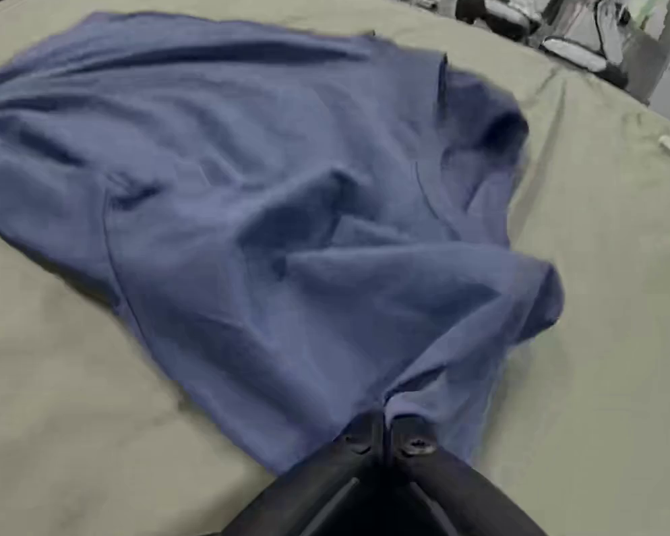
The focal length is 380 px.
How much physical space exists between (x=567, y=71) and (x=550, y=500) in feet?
2.995

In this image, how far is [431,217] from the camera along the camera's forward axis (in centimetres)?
22.7

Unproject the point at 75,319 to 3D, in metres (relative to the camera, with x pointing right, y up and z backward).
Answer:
(-0.127, -0.026, -0.161)

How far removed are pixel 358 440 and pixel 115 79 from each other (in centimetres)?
35.8

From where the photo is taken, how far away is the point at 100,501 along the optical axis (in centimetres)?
11.5

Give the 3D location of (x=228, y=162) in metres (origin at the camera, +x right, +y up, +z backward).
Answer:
(-0.069, 0.066, -0.234)

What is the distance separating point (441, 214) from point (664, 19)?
3.641 meters

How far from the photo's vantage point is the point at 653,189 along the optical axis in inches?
14.12

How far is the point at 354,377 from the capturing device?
0.155 metres

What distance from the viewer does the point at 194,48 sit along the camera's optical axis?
0.333m

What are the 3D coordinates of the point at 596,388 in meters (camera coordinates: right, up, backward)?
(0.142, -0.069, -0.172)

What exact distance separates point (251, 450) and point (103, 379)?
0.236 ft

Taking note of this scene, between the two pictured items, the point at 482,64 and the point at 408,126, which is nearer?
the point at 408,126

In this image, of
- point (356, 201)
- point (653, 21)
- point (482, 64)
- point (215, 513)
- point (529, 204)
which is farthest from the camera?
point (653, 21)

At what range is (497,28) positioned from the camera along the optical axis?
9.008ft

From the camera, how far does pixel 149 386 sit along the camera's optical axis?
0.489 ft

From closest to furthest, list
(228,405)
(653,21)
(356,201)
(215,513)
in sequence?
(215,513) < (228,405) < (356,201) < (653,21)

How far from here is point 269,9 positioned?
1.812 ft

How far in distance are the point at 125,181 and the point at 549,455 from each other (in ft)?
0.878

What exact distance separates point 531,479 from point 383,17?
0.754 meters

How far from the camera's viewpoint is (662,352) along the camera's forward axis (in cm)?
19.2

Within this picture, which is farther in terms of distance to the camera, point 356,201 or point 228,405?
point 356,201

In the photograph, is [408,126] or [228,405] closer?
[228,405]
